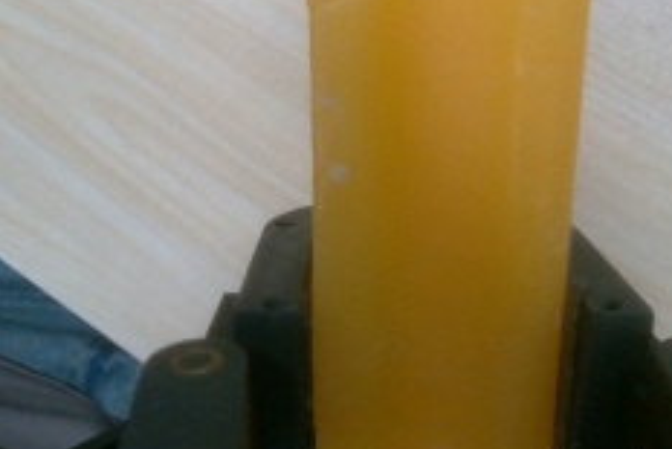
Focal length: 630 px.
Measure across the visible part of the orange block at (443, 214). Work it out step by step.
Actual size ≈ 3.1 cm
Endpoints: (314, 214), (569, 214)
Size in the image = 569 - 314 = 255 px
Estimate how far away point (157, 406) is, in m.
0.06
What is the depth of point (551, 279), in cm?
7.6
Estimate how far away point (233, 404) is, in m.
0.06
